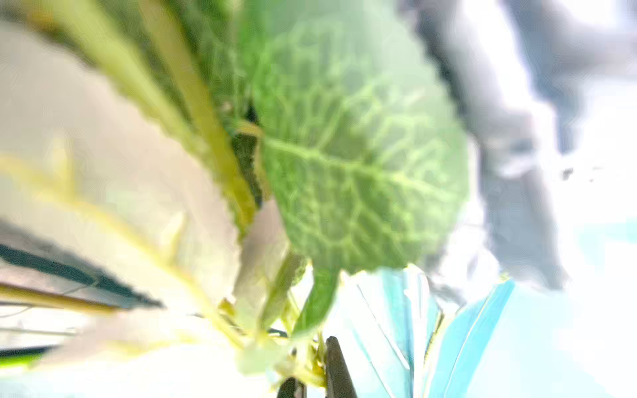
the spot at pixel (67, 329) depth value:
8.0 cm
sensor-to-spot at pixel (534, 367) distance:
41.2 cm
the spot at pixel (531, 332) → the spot at pixel (534, 367) length:
5.7 cm
